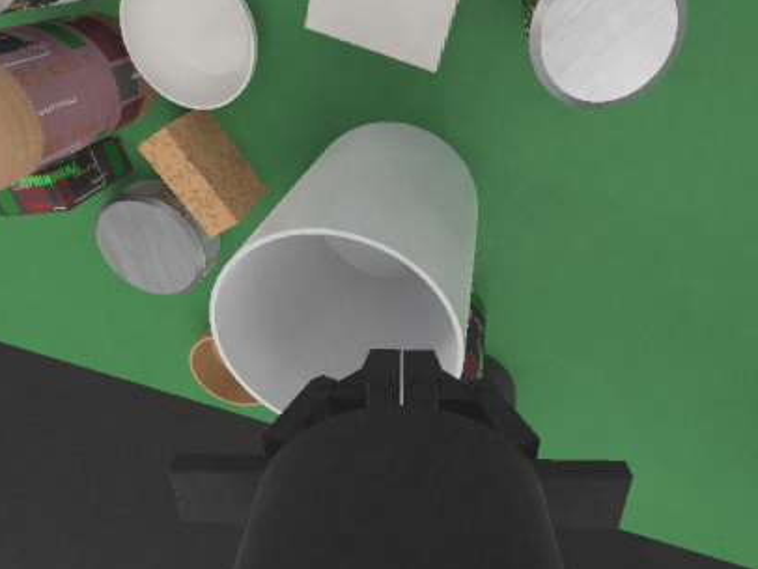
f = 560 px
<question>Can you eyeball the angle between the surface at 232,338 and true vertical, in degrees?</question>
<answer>0°</answer>
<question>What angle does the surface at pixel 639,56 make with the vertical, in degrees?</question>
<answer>90°</answer>
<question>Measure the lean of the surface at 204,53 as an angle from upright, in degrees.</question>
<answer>90°</answer>
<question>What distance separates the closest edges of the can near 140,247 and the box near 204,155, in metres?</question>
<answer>0.024 metres</answer>
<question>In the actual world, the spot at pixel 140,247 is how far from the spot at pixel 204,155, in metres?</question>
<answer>0.098 metres</answer>
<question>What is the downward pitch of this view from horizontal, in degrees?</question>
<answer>56°</answer>
